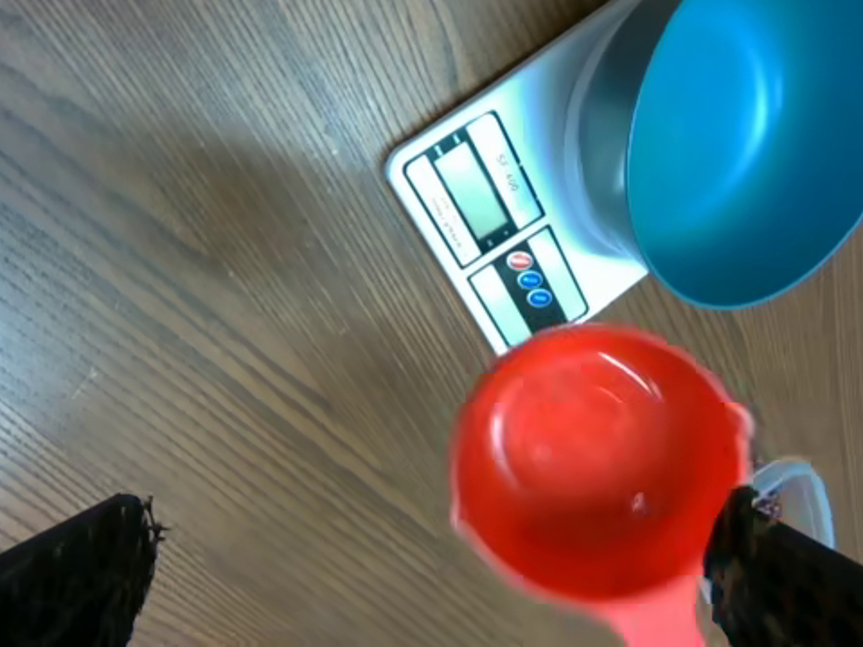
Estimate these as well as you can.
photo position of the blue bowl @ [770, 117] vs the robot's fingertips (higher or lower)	higher
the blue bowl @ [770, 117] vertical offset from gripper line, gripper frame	1.3 inches up
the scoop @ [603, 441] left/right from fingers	1.5 inches right
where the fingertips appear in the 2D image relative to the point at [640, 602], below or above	above
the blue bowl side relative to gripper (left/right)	right
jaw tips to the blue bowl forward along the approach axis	10.5 inches
